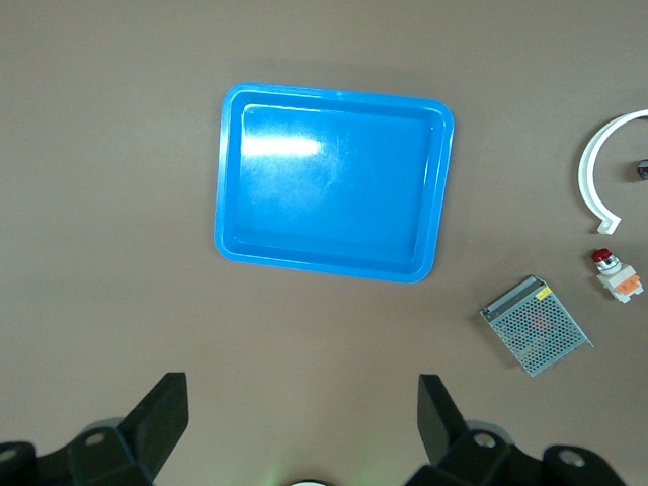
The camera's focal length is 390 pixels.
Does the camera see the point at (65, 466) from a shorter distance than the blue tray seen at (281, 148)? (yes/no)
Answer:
yes
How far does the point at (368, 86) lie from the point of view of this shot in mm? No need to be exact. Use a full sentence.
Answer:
The distance between the lens and the point at (368, 86) is 576 millimetres.
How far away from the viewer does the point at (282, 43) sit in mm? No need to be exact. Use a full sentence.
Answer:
In camera coordinates, the point at (282, 43) has a depth of 576 millimetres.
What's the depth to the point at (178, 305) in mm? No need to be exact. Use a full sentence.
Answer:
From the lens, the point at (178, 305) is about 660 millimetres away.
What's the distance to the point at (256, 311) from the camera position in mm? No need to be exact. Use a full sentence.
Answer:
The camera is separated from the point at (256, 311) by 650 millimetres.
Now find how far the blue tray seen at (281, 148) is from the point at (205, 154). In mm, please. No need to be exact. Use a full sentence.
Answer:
The Euclidean distance from the point at (205, 154) to the blue tray seen at (281, 148) measures 123 millimetres.
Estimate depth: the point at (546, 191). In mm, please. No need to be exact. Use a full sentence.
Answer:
The point at (546, 191) has a depth from the camera of 579 millimetres.
